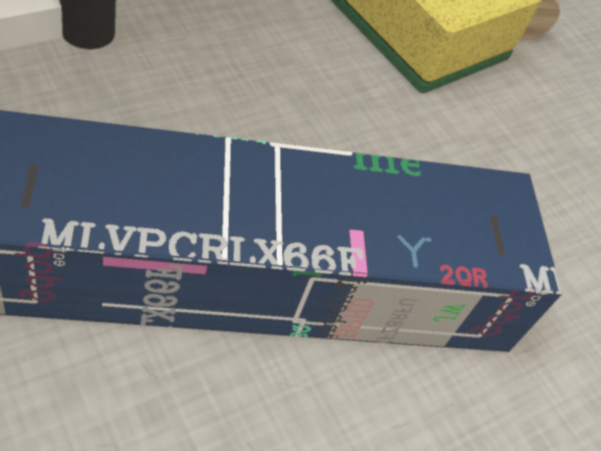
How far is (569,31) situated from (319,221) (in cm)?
21.6

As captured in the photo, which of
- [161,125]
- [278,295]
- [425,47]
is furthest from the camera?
[425,47]

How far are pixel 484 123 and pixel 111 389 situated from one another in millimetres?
187

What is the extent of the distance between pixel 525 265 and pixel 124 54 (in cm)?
17.1

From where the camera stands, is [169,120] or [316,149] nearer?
[316,149]

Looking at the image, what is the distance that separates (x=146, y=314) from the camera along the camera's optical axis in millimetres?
230

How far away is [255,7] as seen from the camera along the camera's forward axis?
33.6cm

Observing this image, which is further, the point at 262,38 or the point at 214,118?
the point at 262,38

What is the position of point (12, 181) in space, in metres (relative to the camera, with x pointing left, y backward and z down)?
(0.077, -0.210, -0.012)

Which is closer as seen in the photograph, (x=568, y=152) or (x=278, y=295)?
(x=278, y=295)

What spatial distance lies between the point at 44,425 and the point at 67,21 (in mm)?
154

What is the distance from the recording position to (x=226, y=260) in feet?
0.688

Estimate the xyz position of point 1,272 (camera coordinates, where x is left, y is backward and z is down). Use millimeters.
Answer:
(80, -209, 12)

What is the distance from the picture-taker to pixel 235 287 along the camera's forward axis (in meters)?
0.219

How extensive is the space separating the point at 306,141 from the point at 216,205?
0.084m

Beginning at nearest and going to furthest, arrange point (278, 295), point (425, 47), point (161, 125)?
point (278, 295) → point (161, 125) → point (425, 47)

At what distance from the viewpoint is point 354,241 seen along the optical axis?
223mm

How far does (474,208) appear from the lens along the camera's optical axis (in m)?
0.240

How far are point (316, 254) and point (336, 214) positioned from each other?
1.6cm

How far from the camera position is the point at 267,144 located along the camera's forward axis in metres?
0.238

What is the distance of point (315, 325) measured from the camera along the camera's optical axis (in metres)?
0.239

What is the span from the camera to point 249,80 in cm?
30.9

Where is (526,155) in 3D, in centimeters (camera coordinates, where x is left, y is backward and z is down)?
(-9.2, -31.7, -2.8)
